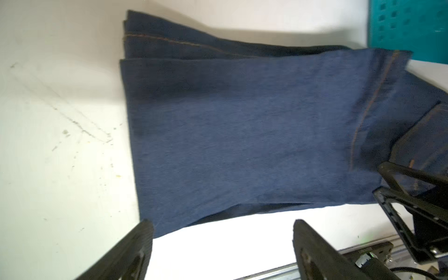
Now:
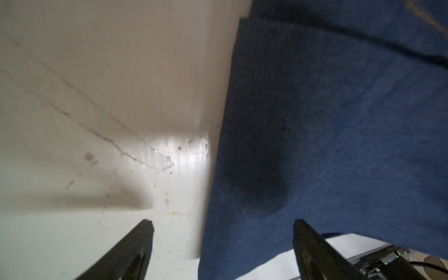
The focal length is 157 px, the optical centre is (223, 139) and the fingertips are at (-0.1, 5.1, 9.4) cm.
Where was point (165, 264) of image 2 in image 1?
[118, 225]
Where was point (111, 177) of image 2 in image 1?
[77, 145]
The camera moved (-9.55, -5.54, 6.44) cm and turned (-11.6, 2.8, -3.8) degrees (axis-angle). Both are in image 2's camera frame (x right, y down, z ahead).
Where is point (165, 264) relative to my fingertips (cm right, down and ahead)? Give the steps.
Same point in image 1: (118, 225)
Lens distortion: small
Without the rotation = (118, 225) rotated by (11.6, -2.8, 3.8) degrees = (111, 183)
Parallax in y = 183 - 264 = -81 px
Pixels from centre = 183 - 139 = 44 px
Depth = (focal length * move down - pixels from centre * move ahead) / parallax = (157 * (-5.54) - 44 * 6.44) / (-81) = (-869.78 - 283.36) / (-81) = -1153.14 / (-81) = 14.2 cm
Right of the camera ≈ -5.2 cm
Down from the camera ≈ 10.7 cm
From the fingertips = (right, down, depth) - fingertips = (-5.2, 10.7, 14.2) - (-0.1, 5.1, 9.4) = (-5.1, 5.6, 4.8) cm
Between the fingers? no
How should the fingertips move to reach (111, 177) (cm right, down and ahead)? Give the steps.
Same point in image 1: (77, 145)
Lens distortion: small
Without the rotation = (77, 145) rotated by (11.6, -2.8, 3.8) degrees = (60, 102)
Parallax in y = 102 - 177 = -75 px
Pixels from centre = 102 - 139 = -37 px
Depth = (focal length * move down - pixels from centre * move ahead) / parallax = (157 * (-5.54) - (-37) * 6.44) / (-75) = (-869.78 - (-238.28)) / (-75) = -631.5 / (-75) = 8.4 cm
Right of the camera ≈ -6.1 cm
Down from the camera ≈ 1.9 cm
From the fingertips = (right, down, depth) - fingertips = (-6.1, 1.9, 8.4) - (-0.1, 5.1, 9.4) = (-6.0, -3.2, -1.0) cm
Between the fingers? no
